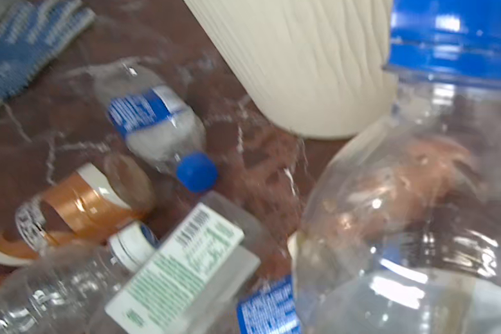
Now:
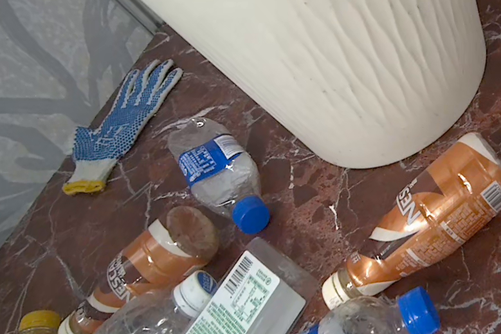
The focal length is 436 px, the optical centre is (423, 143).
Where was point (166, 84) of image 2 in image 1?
[73, 25]
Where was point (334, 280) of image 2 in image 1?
[301, 237]
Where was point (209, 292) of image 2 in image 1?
[154, 244]
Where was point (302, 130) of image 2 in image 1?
[271, 90]
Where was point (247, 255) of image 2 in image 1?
[203, 208]
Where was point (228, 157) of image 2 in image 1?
[171, 110]
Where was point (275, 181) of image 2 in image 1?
[221, 141]
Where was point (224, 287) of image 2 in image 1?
[174, 240]
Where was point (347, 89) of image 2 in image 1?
[336, 54]
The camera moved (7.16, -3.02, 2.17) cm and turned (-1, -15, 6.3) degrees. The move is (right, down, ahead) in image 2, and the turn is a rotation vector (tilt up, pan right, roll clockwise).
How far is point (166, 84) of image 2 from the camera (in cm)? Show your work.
Match in image 1: (73, 25)
Lens distortion: small, but non-square pixels can throw off triangulation
Estimated depth ≈ 63.6 cm
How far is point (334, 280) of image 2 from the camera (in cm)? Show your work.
Match in image 1: (301, 237)
Lens distortion: small, but non-square pixels can throw off triangulation
Estimated depth ≈ 33.1 cm
